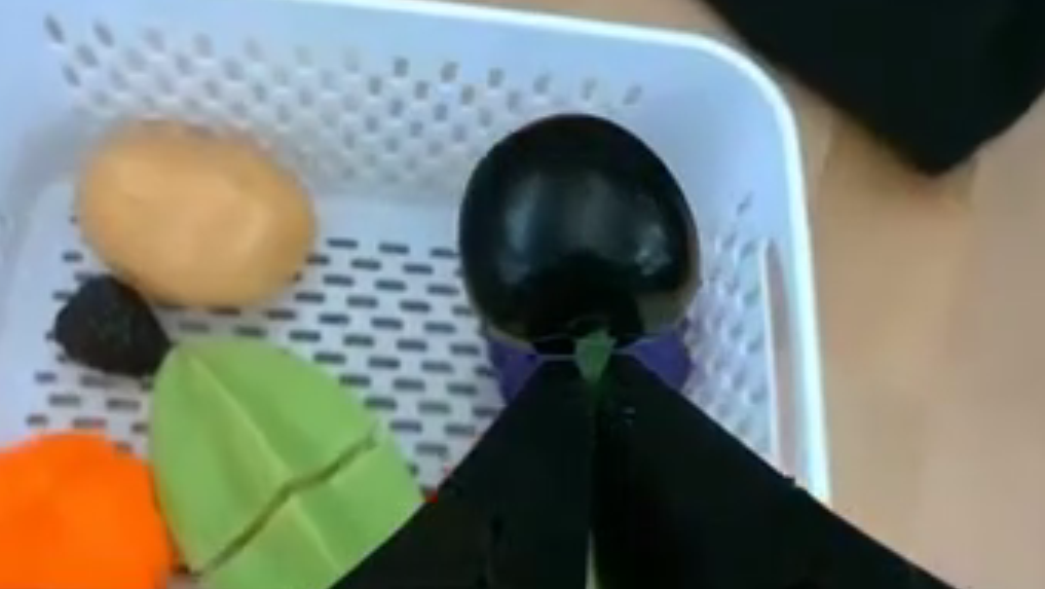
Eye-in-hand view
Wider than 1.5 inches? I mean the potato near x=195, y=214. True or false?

True.

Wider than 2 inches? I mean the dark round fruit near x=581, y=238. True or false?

False.

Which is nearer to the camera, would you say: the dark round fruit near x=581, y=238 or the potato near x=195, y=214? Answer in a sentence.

The dark round fruit sits closer.

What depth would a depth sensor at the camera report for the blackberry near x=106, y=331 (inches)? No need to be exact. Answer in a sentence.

The camera is 9 inches from the blackberry near x=106, y=331.

